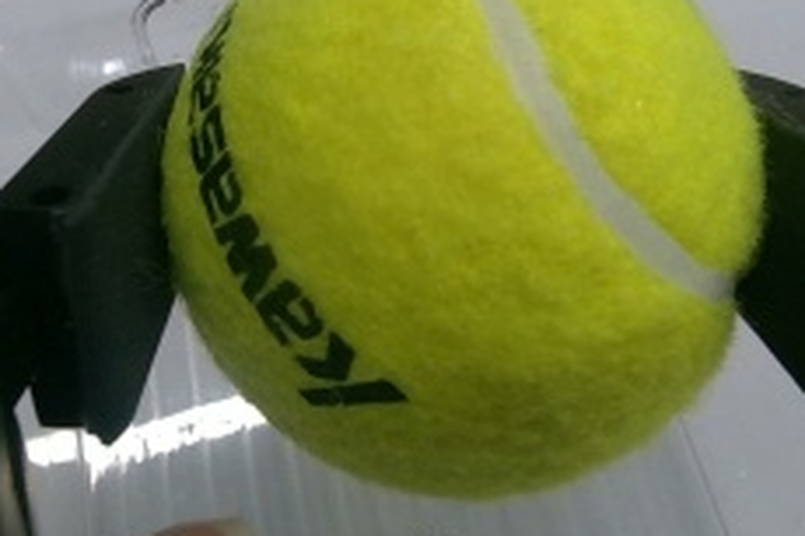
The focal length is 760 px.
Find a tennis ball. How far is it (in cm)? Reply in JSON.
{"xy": [463, 145], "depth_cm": 7.0}
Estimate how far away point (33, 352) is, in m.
0.079
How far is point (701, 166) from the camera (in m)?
0.076
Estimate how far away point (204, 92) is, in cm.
8.5
